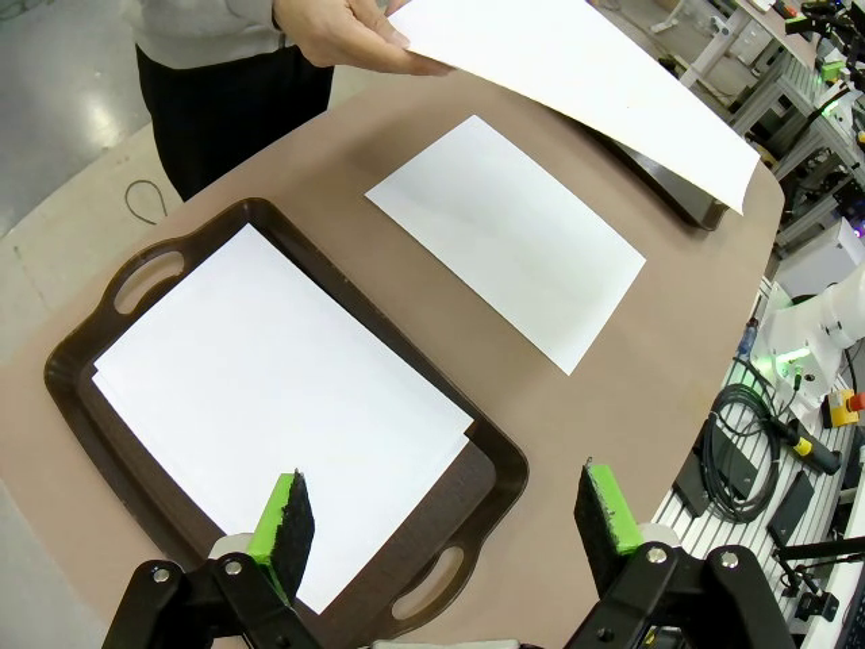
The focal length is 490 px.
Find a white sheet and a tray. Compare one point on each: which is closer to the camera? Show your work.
White sheet: at (481, 206), depth ≈ 55.3 cm
Tray: at (469, 499), depth ≈ 42.8 cm
Depths: 42.8 < 55.3
Closer: tray
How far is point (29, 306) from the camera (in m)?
1.176
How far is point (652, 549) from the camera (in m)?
0.091
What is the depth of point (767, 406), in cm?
72.9
